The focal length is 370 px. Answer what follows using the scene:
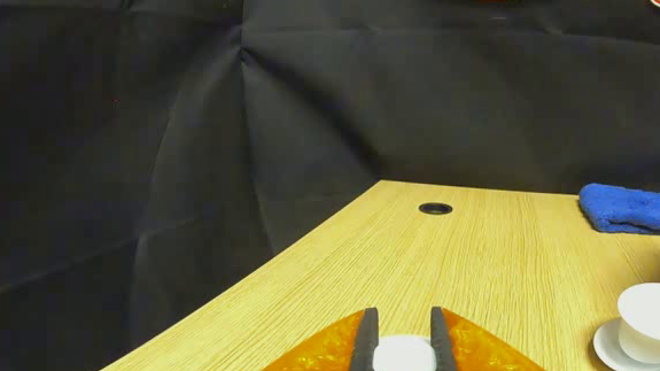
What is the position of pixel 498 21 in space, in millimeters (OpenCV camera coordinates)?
(276, -317, 515)

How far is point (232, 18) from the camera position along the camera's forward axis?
601 millimetres

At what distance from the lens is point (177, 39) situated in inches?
19.81

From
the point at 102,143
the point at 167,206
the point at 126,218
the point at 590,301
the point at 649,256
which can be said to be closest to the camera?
the point at 590,301

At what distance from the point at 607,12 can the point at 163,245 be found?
2.769 feet

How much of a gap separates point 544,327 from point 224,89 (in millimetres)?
624

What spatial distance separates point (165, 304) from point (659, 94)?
922mm

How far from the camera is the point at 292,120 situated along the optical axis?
70.0 centimetres

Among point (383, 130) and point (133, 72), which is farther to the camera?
point (383, 130)

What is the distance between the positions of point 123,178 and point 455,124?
560 millimetres

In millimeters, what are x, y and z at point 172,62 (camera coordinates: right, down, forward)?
(-254, -208, 508)

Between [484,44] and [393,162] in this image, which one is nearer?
[484,44]

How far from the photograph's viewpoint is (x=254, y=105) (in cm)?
69.2

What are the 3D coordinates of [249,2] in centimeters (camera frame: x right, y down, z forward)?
(-17.5, -39.8, 63.0)

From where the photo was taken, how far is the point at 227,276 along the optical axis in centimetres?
67.8

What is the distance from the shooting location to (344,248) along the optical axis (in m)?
0.45

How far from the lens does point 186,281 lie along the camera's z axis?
1.910 ft

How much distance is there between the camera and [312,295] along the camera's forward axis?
337 mm

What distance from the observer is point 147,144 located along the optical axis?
49.7 cm

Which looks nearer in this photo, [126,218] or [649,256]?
[649,256]

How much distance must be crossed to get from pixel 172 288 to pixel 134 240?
0.395ft

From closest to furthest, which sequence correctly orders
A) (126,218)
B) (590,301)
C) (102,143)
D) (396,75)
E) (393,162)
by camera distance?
(590,301), (102,143), (126,218), (396,75), (393,162)

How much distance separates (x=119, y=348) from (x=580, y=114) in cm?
87.8
